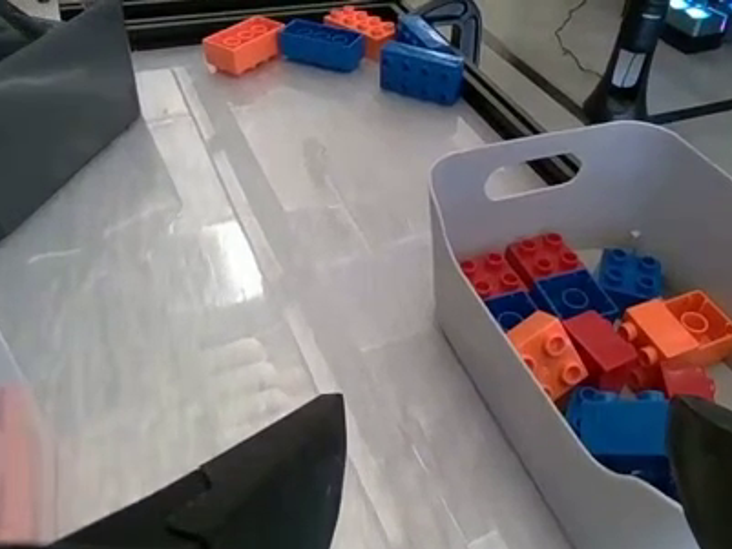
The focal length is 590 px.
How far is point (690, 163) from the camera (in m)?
0.291
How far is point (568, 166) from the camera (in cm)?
39.4
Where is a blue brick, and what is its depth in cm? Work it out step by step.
Location: (418, 72)
Endpoints: (382, 65), (461, 82)
Apparent span = √((461 − 382)² + (82 − 65)²) = 81 px
Real span ≈ 6.4 cm
Depth = focal length × real span ÷ apparent span = 590 × 6.4 ÷ 81 = 46.6 cm
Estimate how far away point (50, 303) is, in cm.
29.9
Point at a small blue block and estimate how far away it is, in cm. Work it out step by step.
Location: (325, 46)
Endpoints: (279, 36), (363, 55)
Apparent span = √((363 − 279)² + (55 − 36)²) = 86 px
Real span ≈ 7.0 cm
Depth = focal length × real span ÷ apparent span = 590 × 7.0 ÷ 86 = 48.0 cm
